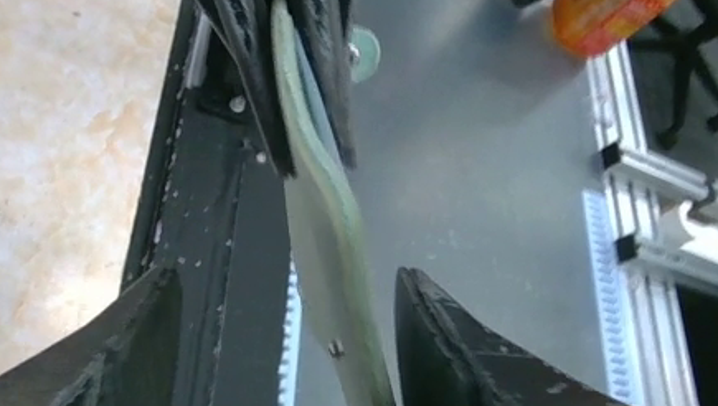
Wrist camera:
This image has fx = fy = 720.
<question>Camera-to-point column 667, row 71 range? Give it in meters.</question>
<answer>2.797 meters</answer>
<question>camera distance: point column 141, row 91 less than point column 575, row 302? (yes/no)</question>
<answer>yes</answer>
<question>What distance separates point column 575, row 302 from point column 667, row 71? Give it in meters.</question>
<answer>2.323 meters</answer>
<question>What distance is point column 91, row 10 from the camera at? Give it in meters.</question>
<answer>0.594 meters</answer>
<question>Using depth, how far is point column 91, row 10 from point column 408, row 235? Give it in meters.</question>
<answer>0.348 meters</answer>
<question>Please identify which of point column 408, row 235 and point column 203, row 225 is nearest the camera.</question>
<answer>point column 203, row 225</answer>
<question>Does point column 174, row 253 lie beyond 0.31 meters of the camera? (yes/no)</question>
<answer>yes</answer>
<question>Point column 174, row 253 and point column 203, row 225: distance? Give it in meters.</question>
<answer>0.036 meters</answer>
